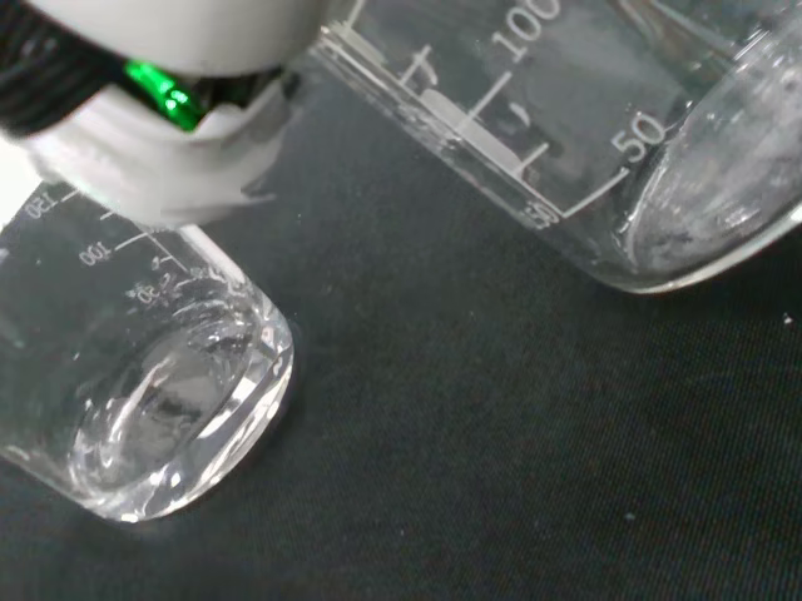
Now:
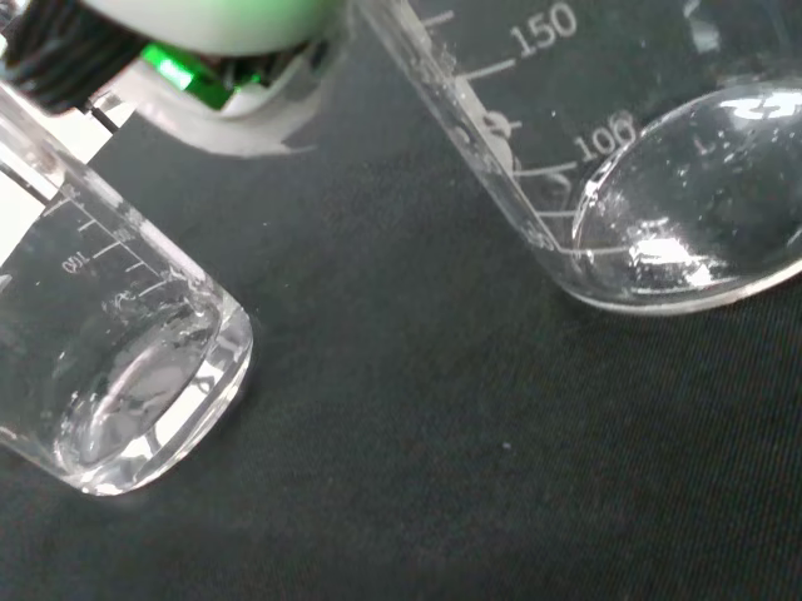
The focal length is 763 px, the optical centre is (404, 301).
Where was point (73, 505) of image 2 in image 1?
[90, 532]
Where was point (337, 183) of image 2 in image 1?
[383, 174]
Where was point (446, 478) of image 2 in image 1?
[553, 549]
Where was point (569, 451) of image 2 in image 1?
[717, 532]
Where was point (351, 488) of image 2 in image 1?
[429, 547]
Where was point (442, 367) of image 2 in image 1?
[534, 405]
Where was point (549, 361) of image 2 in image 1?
[675, 411]
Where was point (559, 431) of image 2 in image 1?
[700, 504]
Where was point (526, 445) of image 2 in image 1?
[657, 517]
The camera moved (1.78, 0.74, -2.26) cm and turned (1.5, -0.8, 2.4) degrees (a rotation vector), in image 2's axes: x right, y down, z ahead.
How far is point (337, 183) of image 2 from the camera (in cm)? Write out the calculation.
In image 1: (383, 174)
Lens distortion: small
With the camera's turn undone = (383, 174) rotated by (-1.5, 0.8, -2.4) degrees = (389, 195)
Disparity in x = 389 - 337 = 52 px
Pixels from centre = 389 - 404 = -15 px
Depth = (focal length * move right - pixels from centre * move ahead) / disparity = (763 * 1.78 - (-15) * (-2.26)) / 52 = (1358.14 - 33.9) / 52 = 1324.24 / 52 = 25.5 cm
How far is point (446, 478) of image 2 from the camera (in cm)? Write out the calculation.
In image 1: (553, 549)
Lens distortion: small
With the camera's turn undone = (553, 549) rotated by (-1.5, 0.8, -2.4) degrees = (576, 565)
Disparity in x = 576 - 446 = 130 px
Pixels from centre = 576 - 404 = 172 px
Depth = (focal length * move right - pixels from centre * move ahead) / disparity = (763 * 1.78 - 172 * (-2.26)) / 130 = (1358.14 - (-388.72)) / 130 = 1746.86 / 130 = 13.4 cm
